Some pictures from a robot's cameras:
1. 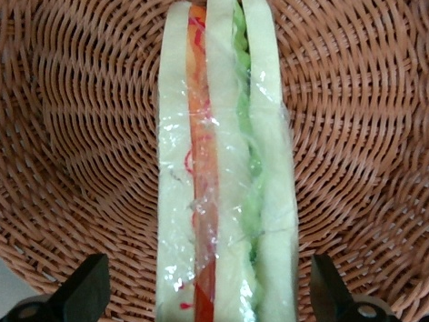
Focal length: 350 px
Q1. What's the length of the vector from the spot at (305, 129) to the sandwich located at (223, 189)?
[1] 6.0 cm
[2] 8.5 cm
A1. [2]

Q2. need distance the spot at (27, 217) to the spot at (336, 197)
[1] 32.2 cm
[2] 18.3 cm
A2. [2]

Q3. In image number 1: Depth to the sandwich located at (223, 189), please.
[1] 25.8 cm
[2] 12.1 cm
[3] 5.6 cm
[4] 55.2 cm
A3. [2]

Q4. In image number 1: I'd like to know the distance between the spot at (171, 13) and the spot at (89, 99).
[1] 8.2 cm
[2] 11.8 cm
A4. [1]

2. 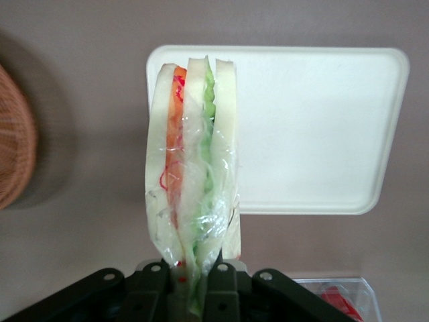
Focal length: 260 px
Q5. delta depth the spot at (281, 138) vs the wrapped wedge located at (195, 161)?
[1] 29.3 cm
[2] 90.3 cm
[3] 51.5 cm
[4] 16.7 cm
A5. [1]

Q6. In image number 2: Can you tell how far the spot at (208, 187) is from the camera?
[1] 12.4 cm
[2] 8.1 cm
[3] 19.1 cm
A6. [1]

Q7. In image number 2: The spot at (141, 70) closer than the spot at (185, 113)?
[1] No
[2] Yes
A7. [1]

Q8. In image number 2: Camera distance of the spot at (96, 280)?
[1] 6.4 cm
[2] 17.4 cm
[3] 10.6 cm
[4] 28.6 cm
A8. [3]

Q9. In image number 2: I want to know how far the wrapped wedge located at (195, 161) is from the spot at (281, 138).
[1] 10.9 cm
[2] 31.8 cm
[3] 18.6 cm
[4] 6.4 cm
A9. [2]

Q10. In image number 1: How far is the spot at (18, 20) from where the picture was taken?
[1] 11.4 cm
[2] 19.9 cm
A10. [2]

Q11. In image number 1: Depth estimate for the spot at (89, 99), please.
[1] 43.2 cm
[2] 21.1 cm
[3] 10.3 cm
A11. [2]

